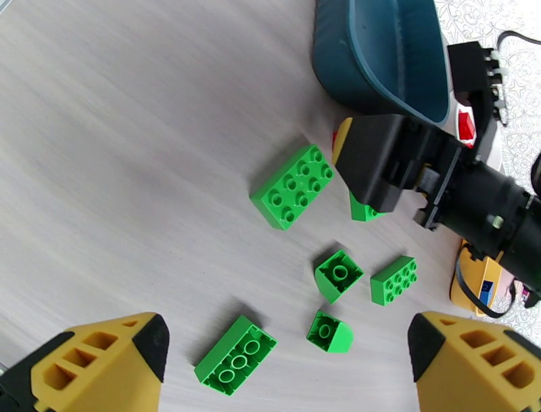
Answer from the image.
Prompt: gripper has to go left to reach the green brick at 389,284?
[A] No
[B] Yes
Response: A

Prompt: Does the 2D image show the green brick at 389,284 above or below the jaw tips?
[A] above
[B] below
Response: A

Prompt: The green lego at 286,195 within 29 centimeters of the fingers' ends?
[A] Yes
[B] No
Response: A

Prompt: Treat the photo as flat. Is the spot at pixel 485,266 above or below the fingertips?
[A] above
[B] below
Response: A

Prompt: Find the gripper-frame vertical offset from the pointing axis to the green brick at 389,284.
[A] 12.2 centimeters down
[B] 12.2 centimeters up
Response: A

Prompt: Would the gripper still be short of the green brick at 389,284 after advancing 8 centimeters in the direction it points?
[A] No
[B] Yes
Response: B

